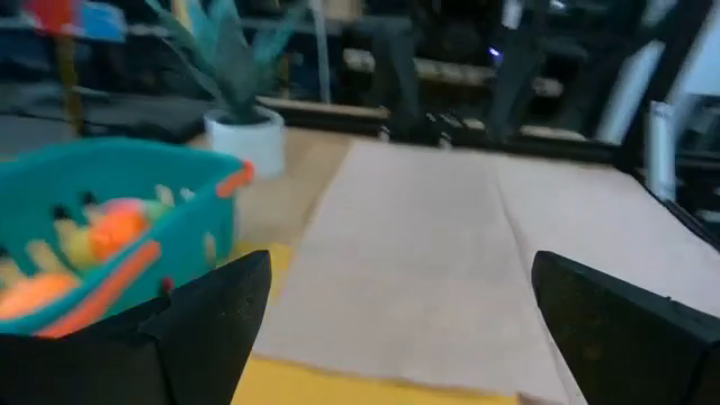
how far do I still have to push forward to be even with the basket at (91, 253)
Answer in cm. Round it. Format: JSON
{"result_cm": 16}
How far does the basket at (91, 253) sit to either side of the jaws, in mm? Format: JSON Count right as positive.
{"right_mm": -228}
